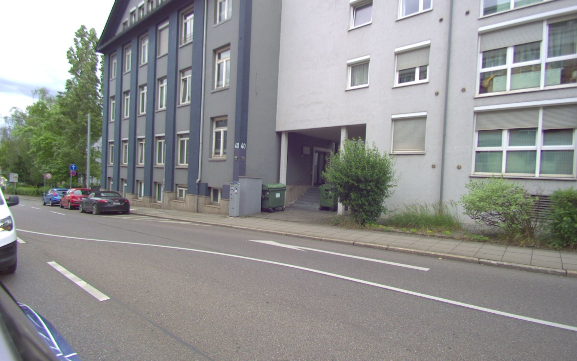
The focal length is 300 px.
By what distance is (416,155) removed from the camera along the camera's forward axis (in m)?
11.9

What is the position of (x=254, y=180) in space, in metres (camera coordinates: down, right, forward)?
(0.02, -1.45, 14.97)

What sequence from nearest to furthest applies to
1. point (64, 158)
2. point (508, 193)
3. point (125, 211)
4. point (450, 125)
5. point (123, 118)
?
1. point (508, 193)
2. point (450, 125)
3. point (125, 211)
4. point (123, 118)
5. point (64, 158)

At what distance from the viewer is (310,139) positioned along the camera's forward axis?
19603 millimetres

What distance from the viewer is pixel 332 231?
10.3 meters

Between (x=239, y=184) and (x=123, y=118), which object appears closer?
(x=239, y=184)

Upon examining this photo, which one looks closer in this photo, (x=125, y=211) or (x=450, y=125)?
(x=450, y=125)

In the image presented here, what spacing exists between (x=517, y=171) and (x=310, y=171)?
11.5 metres

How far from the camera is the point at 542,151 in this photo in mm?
9533

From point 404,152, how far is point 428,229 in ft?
12.7

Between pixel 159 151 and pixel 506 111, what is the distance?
65.7 ft

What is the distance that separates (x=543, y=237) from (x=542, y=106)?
14.7 ft

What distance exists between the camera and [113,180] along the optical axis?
84.2 feet

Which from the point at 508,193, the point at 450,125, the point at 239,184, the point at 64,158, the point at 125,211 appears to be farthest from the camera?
the point at 64,158

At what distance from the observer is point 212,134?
55.9 ft

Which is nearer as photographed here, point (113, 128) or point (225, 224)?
point (225, 224)

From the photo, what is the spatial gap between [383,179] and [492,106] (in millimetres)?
4447

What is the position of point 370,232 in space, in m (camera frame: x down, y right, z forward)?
(1.70, 2.83, 9.82)

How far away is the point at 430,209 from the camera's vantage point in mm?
9667

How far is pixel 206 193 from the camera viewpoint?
16948 millimetres

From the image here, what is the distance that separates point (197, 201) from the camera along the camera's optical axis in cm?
1724

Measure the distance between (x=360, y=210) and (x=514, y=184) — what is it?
176 inches

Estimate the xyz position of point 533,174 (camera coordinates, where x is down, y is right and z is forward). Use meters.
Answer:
(-0.17, 8.06, 9.68)
